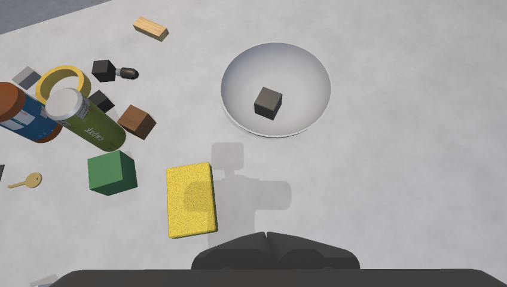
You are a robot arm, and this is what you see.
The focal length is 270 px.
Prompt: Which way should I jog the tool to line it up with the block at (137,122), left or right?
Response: left

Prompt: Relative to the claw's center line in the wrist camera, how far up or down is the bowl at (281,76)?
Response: up: 17.5 cm

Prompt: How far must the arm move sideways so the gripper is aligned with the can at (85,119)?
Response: left: 24.9 cm

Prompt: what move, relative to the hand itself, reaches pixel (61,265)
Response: left: 30.4 cm, down: 14.5 cm, forward: 26.6 cm

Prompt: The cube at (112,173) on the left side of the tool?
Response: yes

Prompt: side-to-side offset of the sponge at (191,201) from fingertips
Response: left: 10.1 cm

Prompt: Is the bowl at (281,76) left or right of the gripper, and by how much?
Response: right: 5.4 cm

